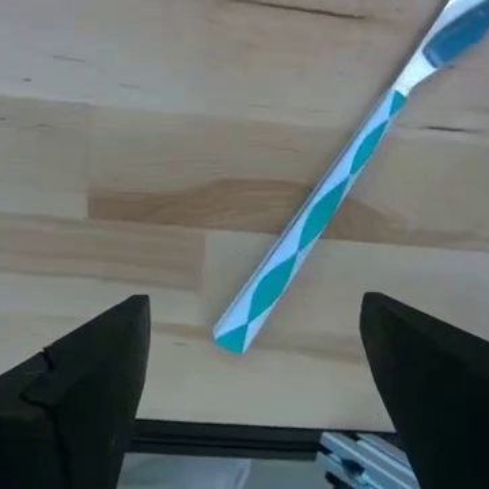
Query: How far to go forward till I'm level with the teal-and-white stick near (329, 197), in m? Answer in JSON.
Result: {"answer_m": 0.068}
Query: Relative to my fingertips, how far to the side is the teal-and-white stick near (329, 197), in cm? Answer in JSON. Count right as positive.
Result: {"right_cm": 2.9}
